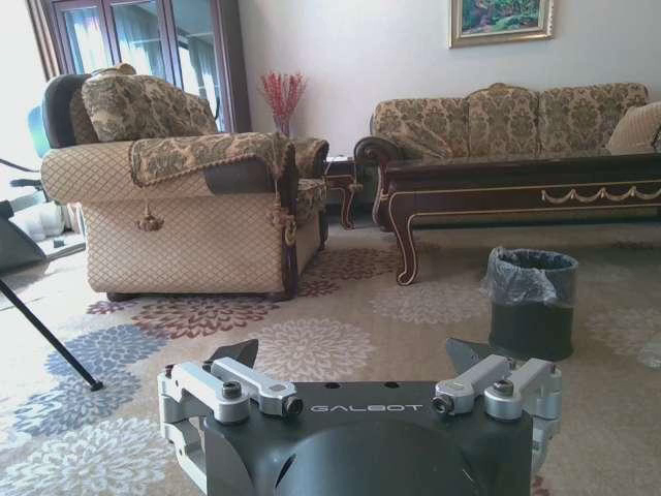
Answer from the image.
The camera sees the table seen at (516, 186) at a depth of 161 centimetres.
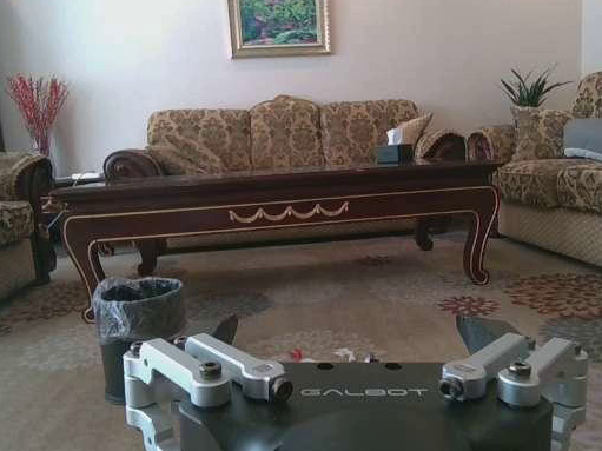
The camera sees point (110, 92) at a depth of 362 centimetres.
